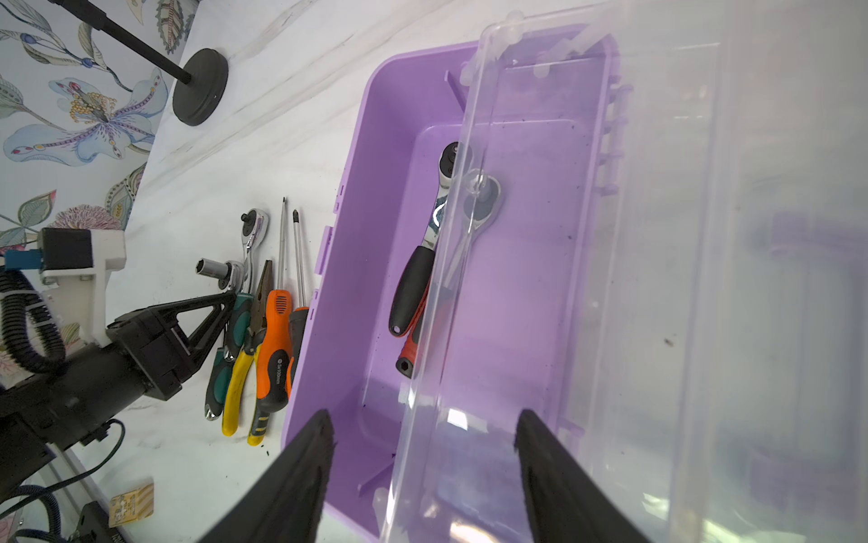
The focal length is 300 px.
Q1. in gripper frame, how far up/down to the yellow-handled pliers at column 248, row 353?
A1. Down by 13.1 centimetres

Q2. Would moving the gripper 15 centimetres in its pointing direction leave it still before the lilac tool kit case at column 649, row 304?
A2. No

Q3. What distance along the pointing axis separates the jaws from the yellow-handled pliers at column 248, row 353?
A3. Approx. 17.2 centimetres

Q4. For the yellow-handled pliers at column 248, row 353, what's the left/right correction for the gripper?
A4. Left by 17.2 centimetres

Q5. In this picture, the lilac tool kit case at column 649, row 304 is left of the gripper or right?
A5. Right

